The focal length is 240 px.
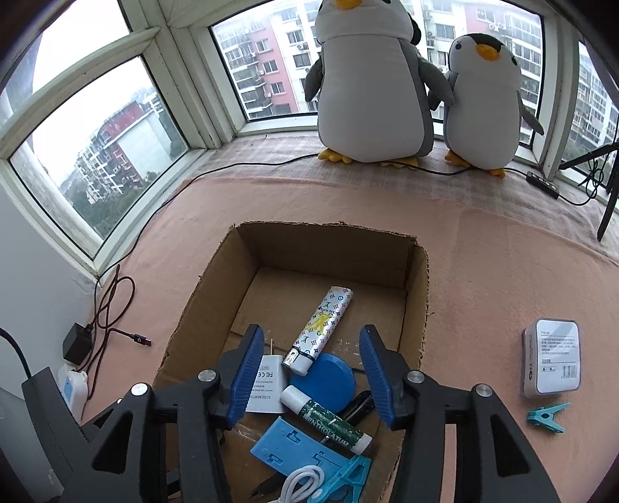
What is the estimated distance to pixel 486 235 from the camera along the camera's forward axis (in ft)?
0.710

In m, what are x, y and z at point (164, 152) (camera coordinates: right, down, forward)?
(-0.342, -0.272, 0.434)

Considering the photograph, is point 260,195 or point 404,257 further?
point 260,195

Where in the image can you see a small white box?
(551,356)

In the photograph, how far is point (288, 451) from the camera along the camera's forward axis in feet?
0.419

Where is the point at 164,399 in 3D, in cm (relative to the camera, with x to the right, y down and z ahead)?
(-5.0, 4.4, 6.1)

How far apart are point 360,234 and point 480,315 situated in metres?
0.135

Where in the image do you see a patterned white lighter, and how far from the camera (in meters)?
(325,325), 0.179 meters

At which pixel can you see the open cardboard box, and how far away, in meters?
(422, 302), 0.139 meters

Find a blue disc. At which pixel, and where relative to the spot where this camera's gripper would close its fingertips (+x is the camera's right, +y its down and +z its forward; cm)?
(329,381), offset (1.2, 4.6, 3.0)

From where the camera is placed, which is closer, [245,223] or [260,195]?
[245,223]

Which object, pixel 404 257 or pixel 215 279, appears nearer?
pixel 404 257

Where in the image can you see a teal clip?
[548, 418]

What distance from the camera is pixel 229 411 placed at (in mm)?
60

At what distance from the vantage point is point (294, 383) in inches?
6.49

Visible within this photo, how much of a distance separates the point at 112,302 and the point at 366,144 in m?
0.465

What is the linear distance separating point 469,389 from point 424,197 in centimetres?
22.6

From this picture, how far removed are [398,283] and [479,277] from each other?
90mm

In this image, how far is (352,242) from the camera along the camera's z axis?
0.184m

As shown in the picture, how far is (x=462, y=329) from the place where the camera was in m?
0.173

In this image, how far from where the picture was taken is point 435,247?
224 millimetres

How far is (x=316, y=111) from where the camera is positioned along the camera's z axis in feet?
1.399
